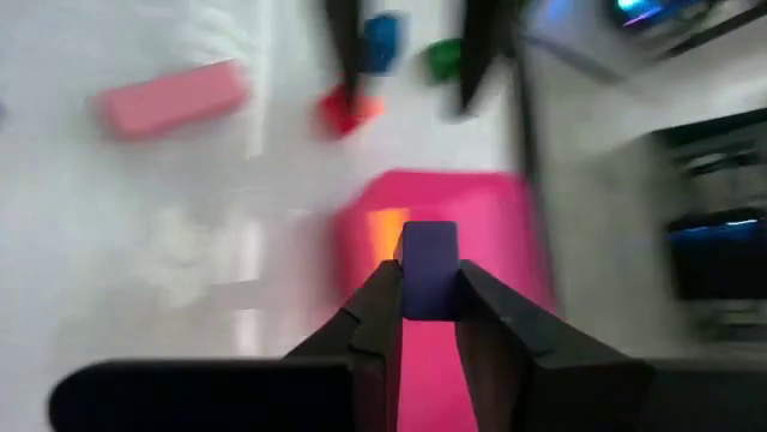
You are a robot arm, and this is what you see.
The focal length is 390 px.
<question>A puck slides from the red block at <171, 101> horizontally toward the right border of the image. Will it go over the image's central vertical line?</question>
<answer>yes</answer>
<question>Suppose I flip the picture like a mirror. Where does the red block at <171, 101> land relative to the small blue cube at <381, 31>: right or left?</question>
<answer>right</answer>
